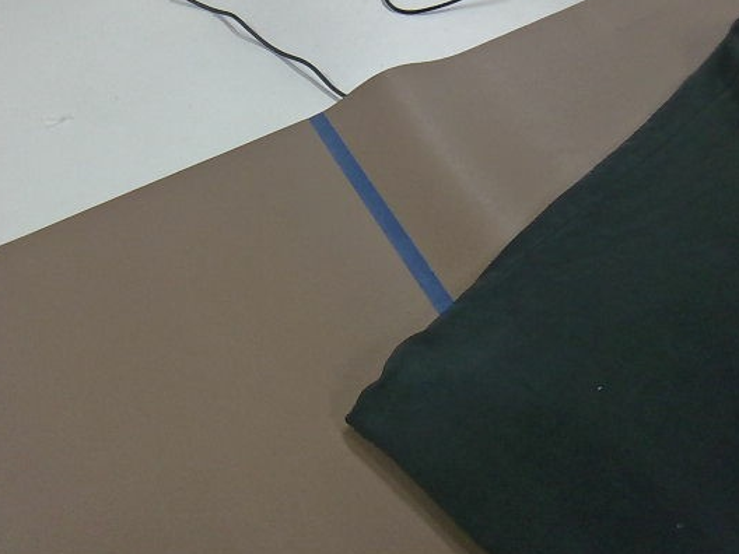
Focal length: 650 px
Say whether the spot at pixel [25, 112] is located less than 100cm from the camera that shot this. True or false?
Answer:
true
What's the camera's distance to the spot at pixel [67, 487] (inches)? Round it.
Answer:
11
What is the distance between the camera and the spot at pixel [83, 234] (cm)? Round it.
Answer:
36
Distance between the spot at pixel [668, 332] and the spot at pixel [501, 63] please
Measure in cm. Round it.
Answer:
20
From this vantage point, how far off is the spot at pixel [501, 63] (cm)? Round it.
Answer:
41
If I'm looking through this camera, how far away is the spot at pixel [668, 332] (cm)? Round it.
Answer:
31
